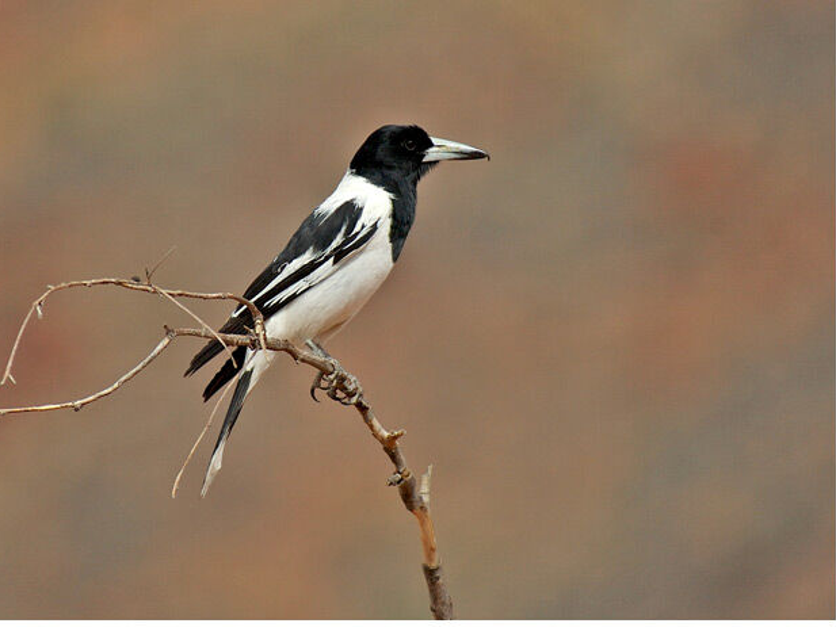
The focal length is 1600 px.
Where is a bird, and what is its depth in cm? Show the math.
Position in the image: (331, 260)
Edges: (203, 496), (428, 136)
Size in pixels = sqrt((428 - 203)**2 + (496 - 136)**2) = 425 px
Physical size ~ 33.2 cm
Distance from the camera = focal length * physical size / size in pixels = 1600 * 33.2 / 425 = 125.0 cm
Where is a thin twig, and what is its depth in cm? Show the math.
Position in the image: (128, 286)
Edges: (22, 324), (252, 302)
Size in pixels = sqrt((252 - 22)**2 + (324 - 302)**2) = 231 px
Physical size ~ 14.3 cm
Distance from the camera = focal length * physical size / size in pixels = 1600 * 14.3 / 231 = 99.0 cm
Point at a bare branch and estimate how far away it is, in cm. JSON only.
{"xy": [3, 412], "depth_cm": 94.1}
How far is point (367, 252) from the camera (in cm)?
125.4
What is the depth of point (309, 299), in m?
1.246
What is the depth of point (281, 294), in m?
1.233
